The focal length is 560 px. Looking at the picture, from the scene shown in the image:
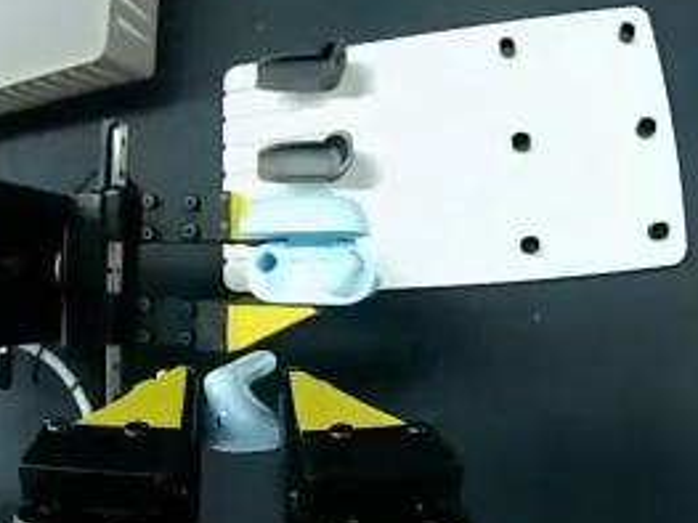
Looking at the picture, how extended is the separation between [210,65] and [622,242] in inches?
12.44

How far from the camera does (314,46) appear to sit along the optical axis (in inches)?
14.66

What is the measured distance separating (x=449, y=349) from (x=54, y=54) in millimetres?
434

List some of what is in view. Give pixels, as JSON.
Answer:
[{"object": "small light-blue earbud", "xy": [240, 415]}]

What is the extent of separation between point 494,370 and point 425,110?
166mm

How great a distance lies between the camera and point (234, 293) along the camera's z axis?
381 millimetres

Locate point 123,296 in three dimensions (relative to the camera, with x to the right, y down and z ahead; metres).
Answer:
(-0.098, 0.017, 0.231)

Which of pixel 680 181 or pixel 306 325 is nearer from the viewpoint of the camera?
pixel 680 181

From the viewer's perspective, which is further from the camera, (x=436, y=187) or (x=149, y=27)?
(x=149, y=27)

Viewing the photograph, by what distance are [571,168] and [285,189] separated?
0.184 metres

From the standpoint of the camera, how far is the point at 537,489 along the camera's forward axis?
12.71 inches

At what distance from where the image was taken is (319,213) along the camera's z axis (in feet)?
0.635

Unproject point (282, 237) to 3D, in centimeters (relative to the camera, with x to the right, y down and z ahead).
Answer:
(-2.4, -0.9, 20.4)

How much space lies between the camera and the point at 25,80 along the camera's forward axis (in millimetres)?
357

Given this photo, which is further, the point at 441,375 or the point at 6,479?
the point at 6,479

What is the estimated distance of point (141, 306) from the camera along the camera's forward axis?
8.99 inches

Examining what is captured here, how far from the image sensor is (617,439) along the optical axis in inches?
12.18

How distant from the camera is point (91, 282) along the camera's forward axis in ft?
0.748
